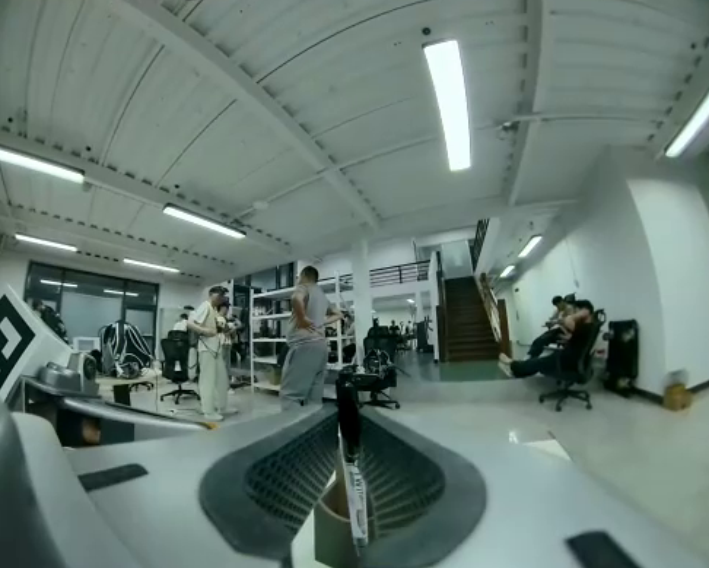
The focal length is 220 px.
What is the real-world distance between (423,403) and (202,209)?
13.822 feet

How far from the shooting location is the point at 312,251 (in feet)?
13.57

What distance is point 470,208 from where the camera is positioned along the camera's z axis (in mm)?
2989

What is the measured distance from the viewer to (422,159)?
227.6 centimetres

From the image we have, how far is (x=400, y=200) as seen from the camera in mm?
3081

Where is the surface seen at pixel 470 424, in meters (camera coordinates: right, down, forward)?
(1.247, 1.462, 1.928)

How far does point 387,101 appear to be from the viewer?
5.161 ft

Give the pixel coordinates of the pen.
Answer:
(349, 475)

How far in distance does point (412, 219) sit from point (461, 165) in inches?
62.28

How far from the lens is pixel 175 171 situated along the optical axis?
1995mm

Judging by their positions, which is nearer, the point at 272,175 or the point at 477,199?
the point at 272,175

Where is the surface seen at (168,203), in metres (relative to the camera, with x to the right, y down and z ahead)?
(-2.163, -0.985, 2.060)

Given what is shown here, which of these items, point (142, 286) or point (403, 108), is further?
point (142, 286)

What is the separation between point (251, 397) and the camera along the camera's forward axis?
3.37m

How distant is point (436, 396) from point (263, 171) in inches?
145.76

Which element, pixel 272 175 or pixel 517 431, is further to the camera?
pixel 272 175

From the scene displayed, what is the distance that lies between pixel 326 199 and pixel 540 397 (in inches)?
150.64

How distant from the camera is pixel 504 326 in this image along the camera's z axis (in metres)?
3.97
